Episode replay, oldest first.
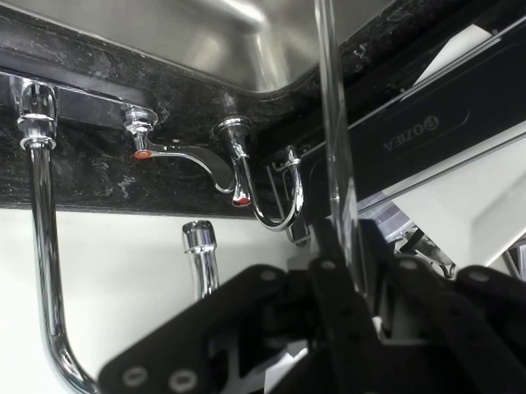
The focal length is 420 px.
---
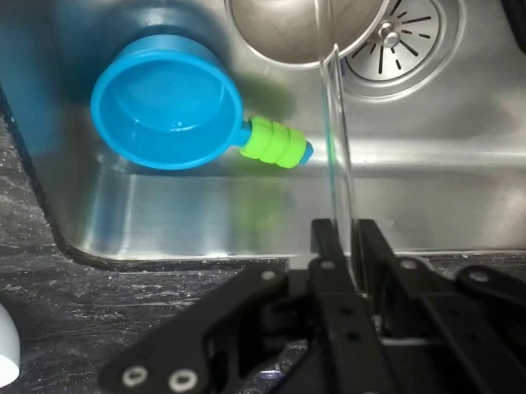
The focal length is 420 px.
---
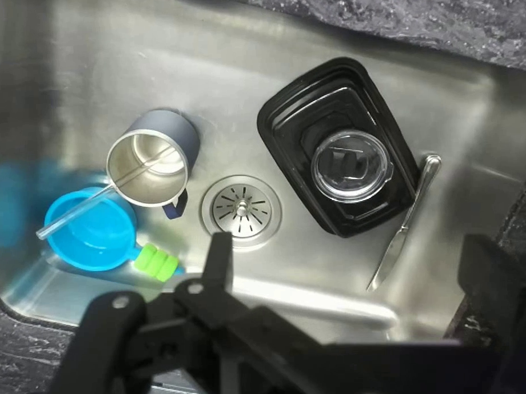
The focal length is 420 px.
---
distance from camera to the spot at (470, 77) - 483mm
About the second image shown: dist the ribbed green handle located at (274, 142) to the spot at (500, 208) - 260mm
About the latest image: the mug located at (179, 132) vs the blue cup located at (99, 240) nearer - the mug
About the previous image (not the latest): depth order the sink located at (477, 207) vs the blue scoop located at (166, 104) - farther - the sink
